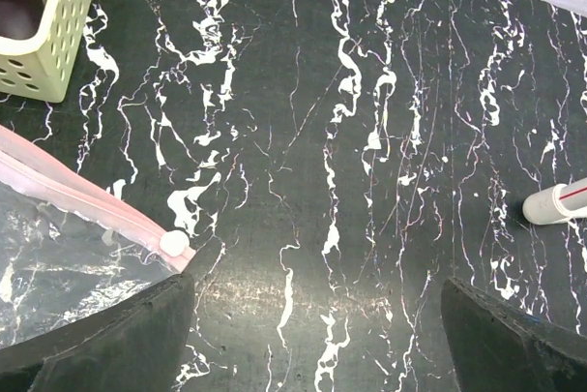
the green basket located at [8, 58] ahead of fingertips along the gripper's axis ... 16.6cm
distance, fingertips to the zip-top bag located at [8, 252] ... 25.7cm
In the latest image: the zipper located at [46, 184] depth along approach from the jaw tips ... 9.0cm
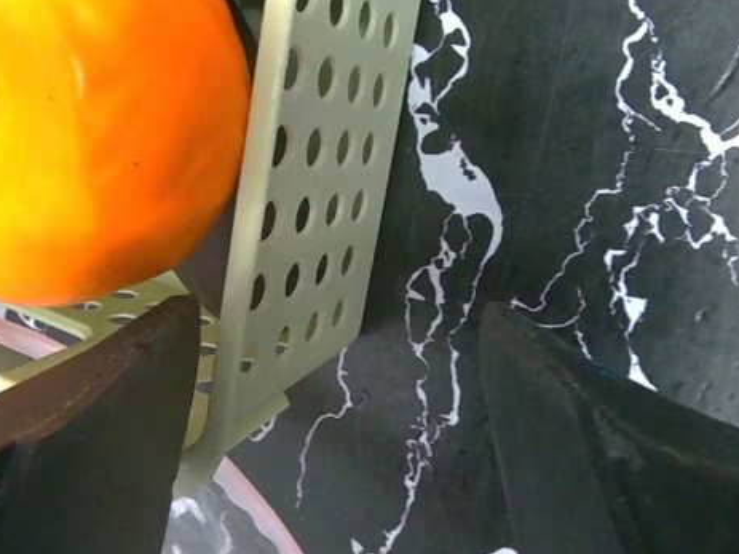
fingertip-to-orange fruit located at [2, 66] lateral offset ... Left by 5.0cm
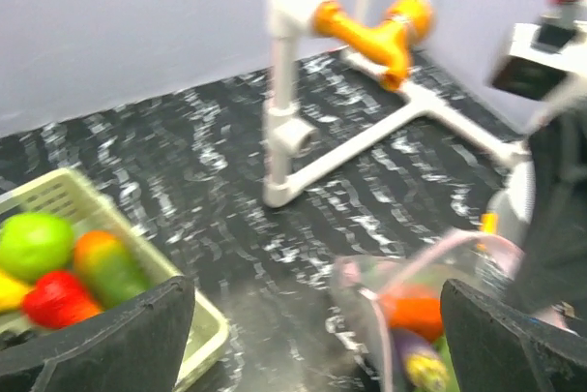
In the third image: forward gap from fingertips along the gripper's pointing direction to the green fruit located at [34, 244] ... 19.0cm
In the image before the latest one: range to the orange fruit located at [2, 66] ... 10.4cm
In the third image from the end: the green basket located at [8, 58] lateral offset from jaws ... Left by 19.2cm
